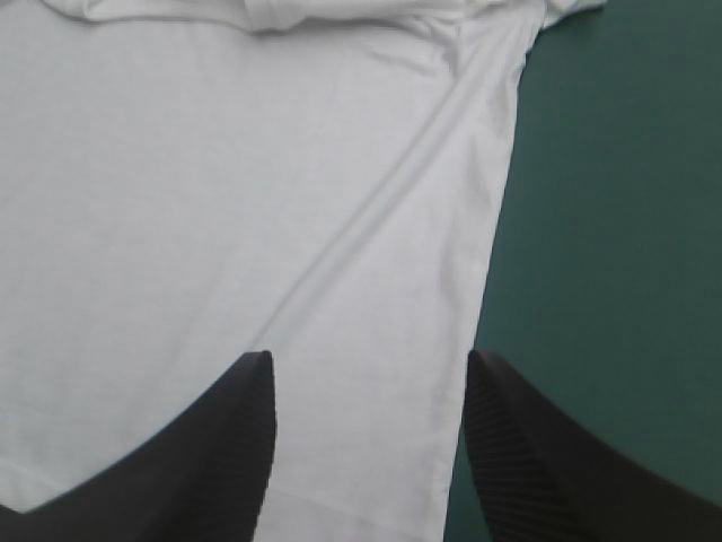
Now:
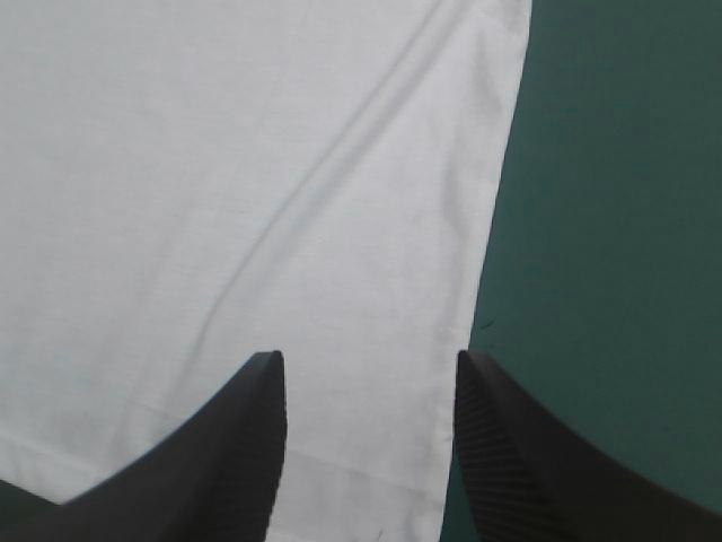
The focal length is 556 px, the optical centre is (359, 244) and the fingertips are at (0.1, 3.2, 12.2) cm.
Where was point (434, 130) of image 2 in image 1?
[433, 217]
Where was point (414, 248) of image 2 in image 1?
[415, 318]
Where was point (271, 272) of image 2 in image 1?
[288, 337]
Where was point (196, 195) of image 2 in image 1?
[224, 268]
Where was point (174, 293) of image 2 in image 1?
[201, 353]
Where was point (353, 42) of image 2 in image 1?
[364, 142]
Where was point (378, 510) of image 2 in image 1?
out of view
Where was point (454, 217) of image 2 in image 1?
[449, 292]
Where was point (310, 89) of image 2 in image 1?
[327, 180]
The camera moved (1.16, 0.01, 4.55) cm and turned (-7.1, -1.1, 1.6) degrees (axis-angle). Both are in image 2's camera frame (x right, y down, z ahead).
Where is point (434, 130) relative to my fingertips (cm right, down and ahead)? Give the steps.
Match in image 1: (433, 217)
Lens distortion: small
Corrected for the turn = (433, 217) rotated by (7.1, 1.1, -1.6) degrees = (443, 145)
Parallax in y = 145 - 130 = 15 px
Pixels from centre = 145 - 244 = -99 px
Depth = (focal length × move down - pixels from centre × move ahead) / parallax = (556 × 0.01 - (-99) × 4.55) / 15 = (5.56 - (-450.45)) / 15 = 456.01 / 15 = 30.4 cm
Right of the camera = (x - centre x) × depth / focal length = (434 - 359) × 30.4 / 556 = 4.1 cm
Down from the camera = (y - centre y) × depth / focal length = (130 - 244) × 30.4 / 556 = -6.2 cm
From the fingertips = (right, down, depth) - fingertips = (4.1, -6.2, 30.4) - (0.1, 3.2, 12.2) = (4.0, -9.4, 18.2) cm
If I closed now, would that point be between the fingertips? no
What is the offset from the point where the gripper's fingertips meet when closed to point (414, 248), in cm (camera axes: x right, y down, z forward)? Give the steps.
Match in image 1: (415, 318)
Lens distortion: small
Corrected for the turn = (415, 318) rotated by (7.1, 1.1, -1.6) degrees = (426, 247)
Parallax in x = 426 - 414 = 12 px
Pixels from centre = 426 - 359 = 67 px
Depth = (focal length × move right - pixels from centre × move ahead) / parallax = (556 × 1.16 - 67 × 4.55) / 12 = (644.96 - 304.85) / 12 = 340.11 / 12 = 28.3 cm
Right of the camera = (x - centre x) × depth / focal length = (414 - 359) × 28.3 / 556 = 2.8 cm
Down from the camera = (y - centre y) × depth / focal length = (248 - 244) × 28.3 / 556 = 0.2 cm
From the fingertips = (right, down, depth) - fingertips = (2.8, 0.2, 28.3) - (0.1, 3.2, 12.2) = (2.7, -3.0, 16.1) cm
If I closed now, would that point be between the fingertips? no
